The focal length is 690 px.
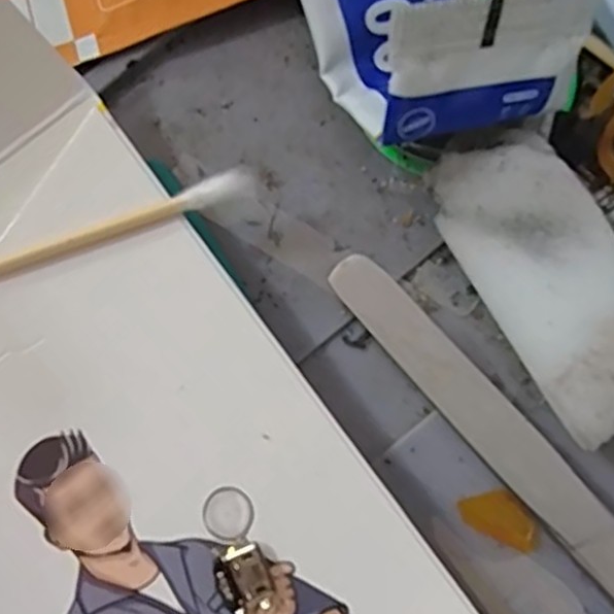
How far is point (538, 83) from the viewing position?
0.326 ft

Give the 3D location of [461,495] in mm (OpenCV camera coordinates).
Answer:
(25, 30, 115)

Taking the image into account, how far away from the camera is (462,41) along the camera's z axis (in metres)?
0.092

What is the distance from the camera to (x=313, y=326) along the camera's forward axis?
0.119m

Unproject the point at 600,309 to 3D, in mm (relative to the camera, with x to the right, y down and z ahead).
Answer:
(42, 0, 103)

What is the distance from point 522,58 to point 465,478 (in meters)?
0.065

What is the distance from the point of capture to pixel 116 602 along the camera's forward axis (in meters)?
0.104

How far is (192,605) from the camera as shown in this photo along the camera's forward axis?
0.339ft

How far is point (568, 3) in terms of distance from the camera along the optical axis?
0.305 ft

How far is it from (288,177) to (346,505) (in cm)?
5.6

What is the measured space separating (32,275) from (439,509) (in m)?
0.076

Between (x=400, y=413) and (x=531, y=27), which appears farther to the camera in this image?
(x=400, y=413)

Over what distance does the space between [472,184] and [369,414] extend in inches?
1.62

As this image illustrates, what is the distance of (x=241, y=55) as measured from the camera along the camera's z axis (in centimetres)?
12.5

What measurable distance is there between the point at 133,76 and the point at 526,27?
6.9cm

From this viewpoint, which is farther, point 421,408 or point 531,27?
point 421,408

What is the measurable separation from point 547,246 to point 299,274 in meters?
0.040

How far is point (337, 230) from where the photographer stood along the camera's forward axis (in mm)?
120

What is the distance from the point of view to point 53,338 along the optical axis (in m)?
0.109

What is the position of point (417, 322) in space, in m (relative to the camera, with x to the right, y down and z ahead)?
(0.018, 0.002, 0.115)
